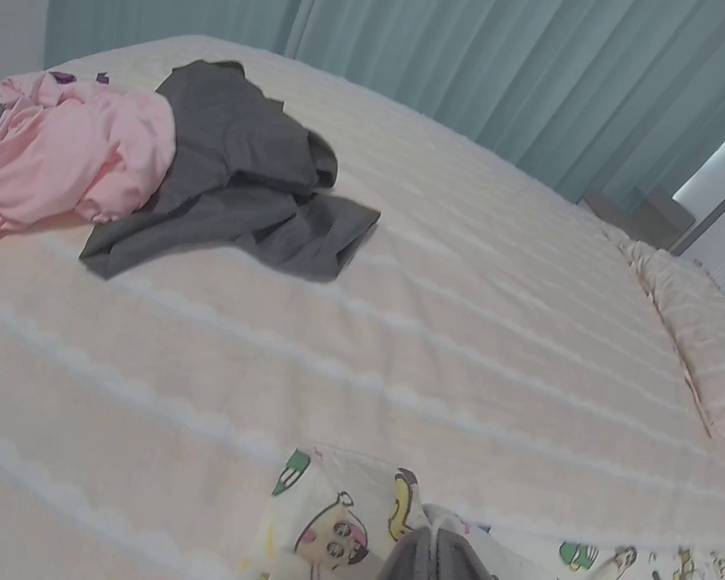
Q1. Tell me the distance from the camera to pixel 285,73.
A1. around 35.1 inches

Q2. Depth estimate for pixel 699,265, please.
A2. around 34.0 inches

Q3. I'm trying to figure out how much farther back pixel 692,137 is than pixel 428,160. Any idea?
A3. around 11.7 inches

Q4. Find the distance between pixel 618,173 and the camera.
A4. around 48.4 inches

